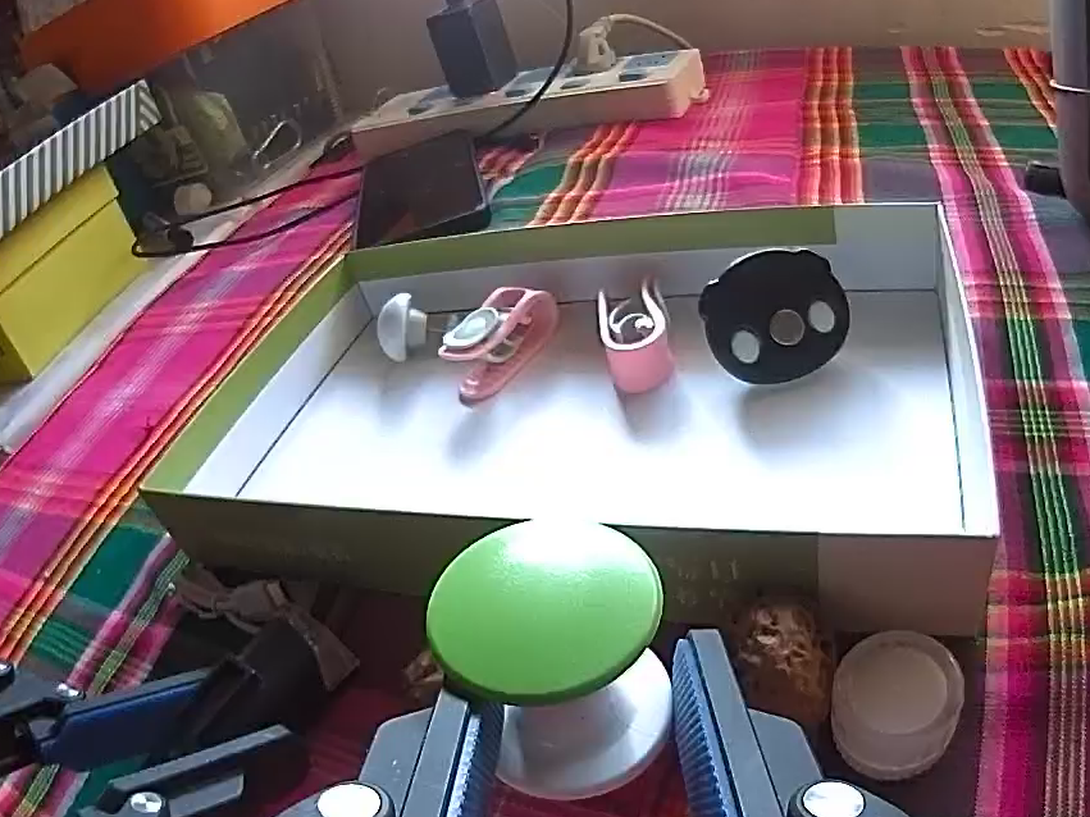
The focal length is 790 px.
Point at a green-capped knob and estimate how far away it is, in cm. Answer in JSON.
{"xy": [546, 610], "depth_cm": 10.5}
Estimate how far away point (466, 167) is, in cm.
43.8
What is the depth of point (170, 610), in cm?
23.8
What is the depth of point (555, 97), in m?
0.467
